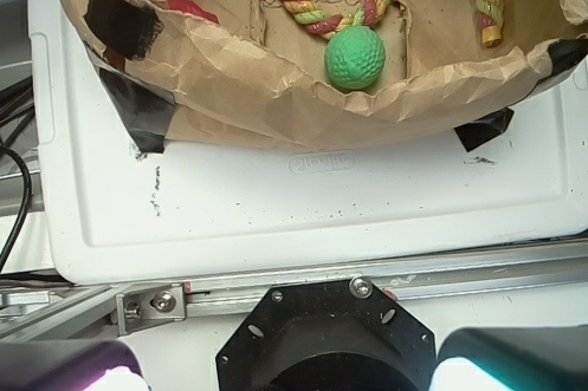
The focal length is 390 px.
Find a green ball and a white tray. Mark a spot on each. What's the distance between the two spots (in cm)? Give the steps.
Green ball: pixel (357, 59), depth ≈ 24.9 cm
White tray: pixel (333, 199), depth ≈ 28.0 cm
Offset in the image plane ≈ 8.9 cm
Depth offset = 28.0 − 24.9 = 3.1 cm
Total distance = √(offset in the image plane² + depth offset²) = √(8.9² + 3.1²) = 9.4 cm
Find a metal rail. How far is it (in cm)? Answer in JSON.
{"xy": [414, 282], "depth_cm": 28.1}
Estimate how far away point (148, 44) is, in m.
0.167
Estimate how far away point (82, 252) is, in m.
0.289
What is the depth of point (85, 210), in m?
0.291
